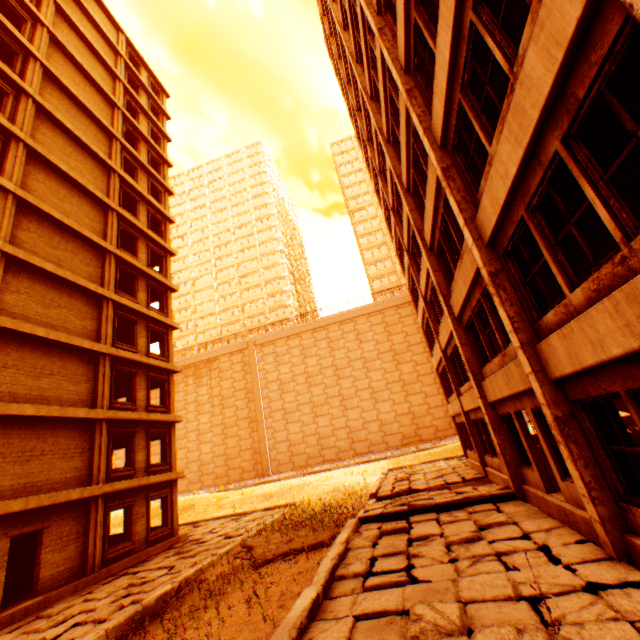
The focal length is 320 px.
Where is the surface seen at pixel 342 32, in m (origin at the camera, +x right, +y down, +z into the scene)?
(1.28, -16.37, 18.22)

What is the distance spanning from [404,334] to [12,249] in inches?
1487

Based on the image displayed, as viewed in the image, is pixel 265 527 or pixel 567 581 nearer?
pixel 567 581

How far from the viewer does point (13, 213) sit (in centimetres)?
1329

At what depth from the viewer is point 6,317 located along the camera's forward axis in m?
11.8

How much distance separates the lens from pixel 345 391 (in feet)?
137

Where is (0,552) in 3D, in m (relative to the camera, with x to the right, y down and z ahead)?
(-10.10, 7.35, 10.12)

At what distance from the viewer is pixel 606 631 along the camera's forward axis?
138 inches

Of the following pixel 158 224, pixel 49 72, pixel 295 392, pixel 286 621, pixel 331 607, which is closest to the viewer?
pixel 286 621

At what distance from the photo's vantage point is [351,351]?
43.2 metres

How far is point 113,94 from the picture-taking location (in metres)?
22.6

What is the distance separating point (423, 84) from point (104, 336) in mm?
16959

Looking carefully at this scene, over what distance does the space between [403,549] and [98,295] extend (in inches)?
679

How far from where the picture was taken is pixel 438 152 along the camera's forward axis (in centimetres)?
807

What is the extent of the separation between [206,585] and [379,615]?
21.4 feet

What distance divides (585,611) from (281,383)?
41.6 m

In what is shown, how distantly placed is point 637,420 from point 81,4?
34.8 metres

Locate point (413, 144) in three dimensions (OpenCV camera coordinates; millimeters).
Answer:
(3221, -6046, 11023)

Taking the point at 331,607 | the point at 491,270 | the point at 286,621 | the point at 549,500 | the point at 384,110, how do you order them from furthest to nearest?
the point at 384,110 → the point at 549,500 → the point at 491,270 → the point at 331,607 → the point at 286,621

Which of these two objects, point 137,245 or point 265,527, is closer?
point 265,527

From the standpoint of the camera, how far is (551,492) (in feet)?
25.9

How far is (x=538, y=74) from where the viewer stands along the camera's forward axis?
3.88m

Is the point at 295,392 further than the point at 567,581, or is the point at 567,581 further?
the point at 295,392
